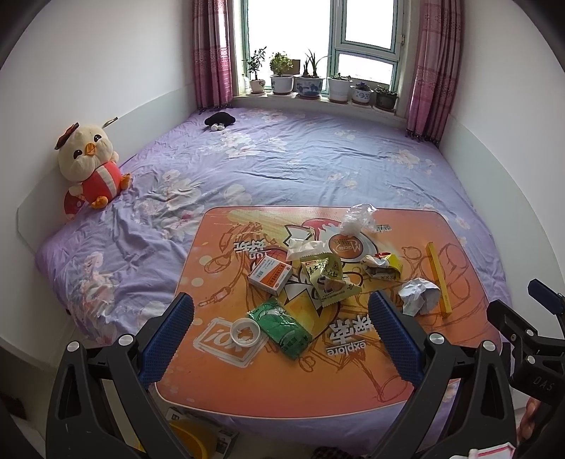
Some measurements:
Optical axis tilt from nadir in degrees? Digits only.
46
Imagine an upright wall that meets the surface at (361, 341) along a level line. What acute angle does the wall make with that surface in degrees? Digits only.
90
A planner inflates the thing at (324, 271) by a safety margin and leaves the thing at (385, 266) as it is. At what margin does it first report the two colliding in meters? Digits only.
0.04
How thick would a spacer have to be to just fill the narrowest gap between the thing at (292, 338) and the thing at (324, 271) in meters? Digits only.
0.04
